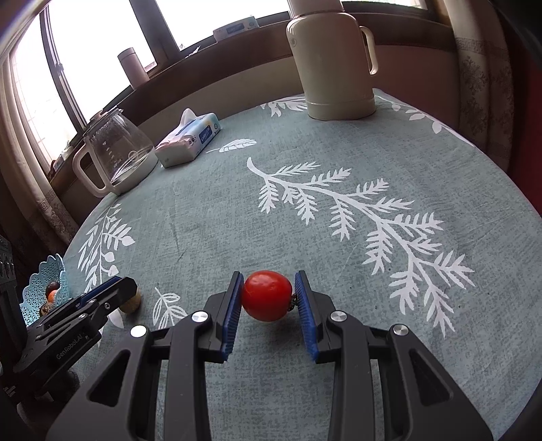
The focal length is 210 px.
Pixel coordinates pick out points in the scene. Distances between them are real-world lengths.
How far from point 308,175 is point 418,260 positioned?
0.133 m

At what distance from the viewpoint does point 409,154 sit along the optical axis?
0.180 m

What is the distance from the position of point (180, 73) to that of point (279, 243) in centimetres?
60.6

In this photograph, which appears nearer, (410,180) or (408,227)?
(408,227)

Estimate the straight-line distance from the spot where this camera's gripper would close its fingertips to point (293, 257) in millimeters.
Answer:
28

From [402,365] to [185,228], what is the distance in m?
0.221

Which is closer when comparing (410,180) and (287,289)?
(287,289)

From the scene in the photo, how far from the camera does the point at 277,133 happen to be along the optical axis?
298 millimetres

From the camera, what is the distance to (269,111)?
1.306 feet

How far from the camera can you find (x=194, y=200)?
0.245 meters

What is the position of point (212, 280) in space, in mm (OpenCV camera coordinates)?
(-45, 44, 158)

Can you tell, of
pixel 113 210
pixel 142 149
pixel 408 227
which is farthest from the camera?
pixel 142 149

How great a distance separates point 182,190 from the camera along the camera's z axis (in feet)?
0.891

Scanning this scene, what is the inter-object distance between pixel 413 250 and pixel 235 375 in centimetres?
14.0

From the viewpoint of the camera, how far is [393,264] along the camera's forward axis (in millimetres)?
117

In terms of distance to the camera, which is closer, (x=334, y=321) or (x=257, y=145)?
(x=334, y=321)

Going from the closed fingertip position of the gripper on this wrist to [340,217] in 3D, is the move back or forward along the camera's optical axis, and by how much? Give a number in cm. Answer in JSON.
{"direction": "forward", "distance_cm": 2.8}

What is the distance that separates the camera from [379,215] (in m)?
0.146

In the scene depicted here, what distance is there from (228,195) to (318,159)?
0.354 ft

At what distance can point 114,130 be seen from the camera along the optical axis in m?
0.337

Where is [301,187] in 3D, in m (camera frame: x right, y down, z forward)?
(0.031, -0.035, 0.195)

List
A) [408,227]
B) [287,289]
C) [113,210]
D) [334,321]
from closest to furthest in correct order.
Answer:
[334,321], [287,289], [408,227], [113,210]

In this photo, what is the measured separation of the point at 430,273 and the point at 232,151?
0.290 metres

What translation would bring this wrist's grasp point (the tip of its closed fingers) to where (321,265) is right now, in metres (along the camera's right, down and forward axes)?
(0.034, -0.009, 0.007)

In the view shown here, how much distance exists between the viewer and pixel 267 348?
0.110 meters

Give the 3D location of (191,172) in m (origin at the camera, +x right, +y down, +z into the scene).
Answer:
(-0.118, -0.079, 0.297)

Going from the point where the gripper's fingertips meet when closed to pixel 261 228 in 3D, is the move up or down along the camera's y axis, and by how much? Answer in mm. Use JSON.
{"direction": "up", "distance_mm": 33}
